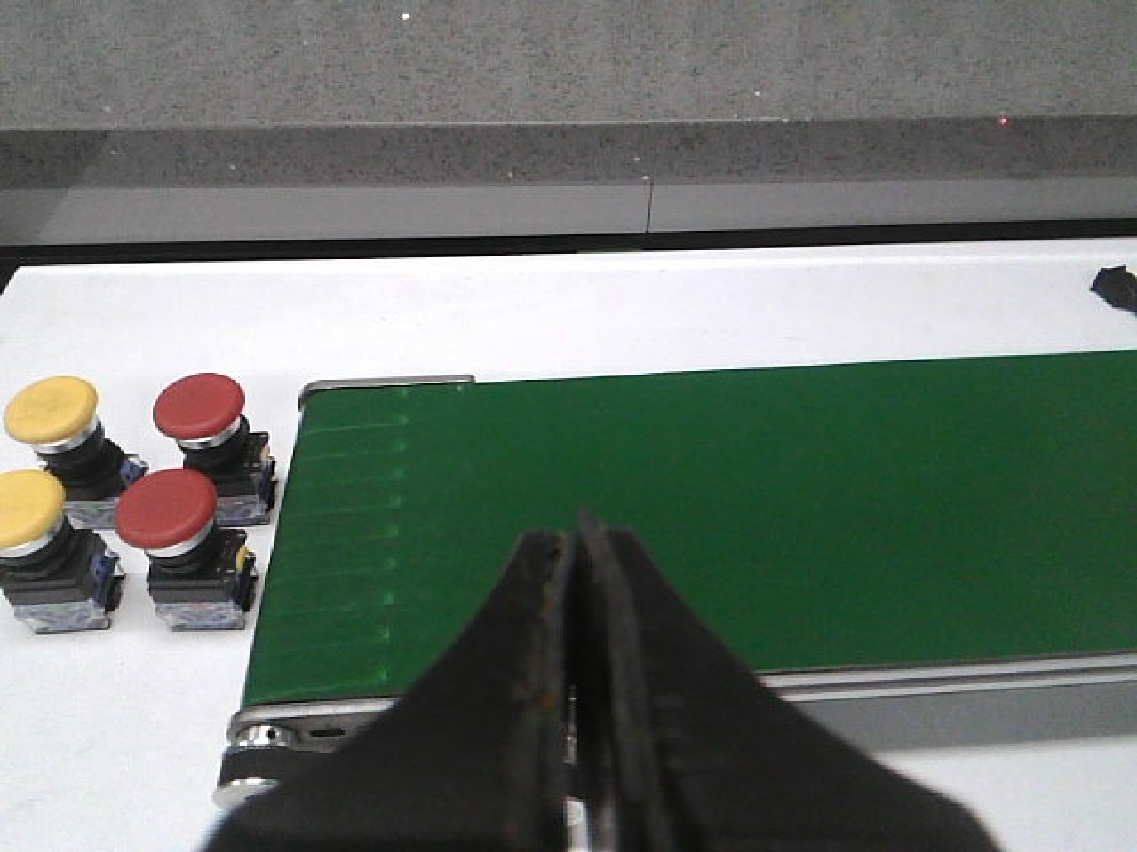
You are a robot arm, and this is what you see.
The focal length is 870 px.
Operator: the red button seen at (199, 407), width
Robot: Around 3.7cm, I'd say.
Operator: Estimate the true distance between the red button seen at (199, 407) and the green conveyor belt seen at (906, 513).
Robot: Estimated: 29.8cm.
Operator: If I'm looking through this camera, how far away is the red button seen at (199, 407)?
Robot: I'd estimate 37.8cm.
